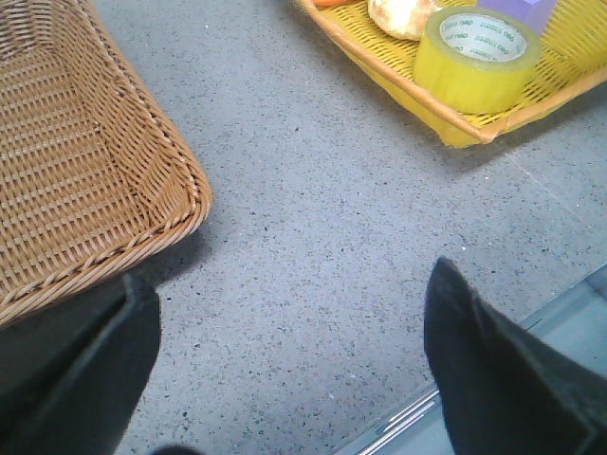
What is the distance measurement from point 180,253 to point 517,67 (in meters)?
0.330

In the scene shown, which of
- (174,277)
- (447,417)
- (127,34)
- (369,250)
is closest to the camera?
(447,417)

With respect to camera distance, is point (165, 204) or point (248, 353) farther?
point (165, 204)

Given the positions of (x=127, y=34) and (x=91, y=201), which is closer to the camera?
(x=91, y=201)

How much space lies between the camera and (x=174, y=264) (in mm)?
339

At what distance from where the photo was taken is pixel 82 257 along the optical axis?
325mm

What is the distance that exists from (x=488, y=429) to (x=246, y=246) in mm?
279

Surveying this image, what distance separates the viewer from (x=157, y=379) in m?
0.291

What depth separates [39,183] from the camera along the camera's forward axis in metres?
0.359

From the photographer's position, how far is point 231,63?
0.490 m

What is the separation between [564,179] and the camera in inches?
16.36

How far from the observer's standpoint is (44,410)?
6.7cm

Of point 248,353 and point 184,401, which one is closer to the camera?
point 184,401

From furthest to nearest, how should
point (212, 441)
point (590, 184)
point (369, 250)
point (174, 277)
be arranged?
point (590, 184)
point (369, 250)
point (174, 277)
point (212, 441)

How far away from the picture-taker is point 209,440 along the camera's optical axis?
27.2cm

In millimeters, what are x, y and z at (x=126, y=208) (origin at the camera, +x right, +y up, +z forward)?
(-133, -1, 350)

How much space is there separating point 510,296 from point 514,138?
0.173 metres

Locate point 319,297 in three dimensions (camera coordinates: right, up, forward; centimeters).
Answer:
(1.1, -6.5, 33.2)

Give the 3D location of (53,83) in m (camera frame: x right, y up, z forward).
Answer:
(-0.229, 0.112, 0.428)

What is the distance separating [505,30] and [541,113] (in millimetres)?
116

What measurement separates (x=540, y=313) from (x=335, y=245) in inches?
6.06

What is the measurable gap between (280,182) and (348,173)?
0.060 m

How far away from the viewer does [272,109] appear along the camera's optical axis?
45.0 cm
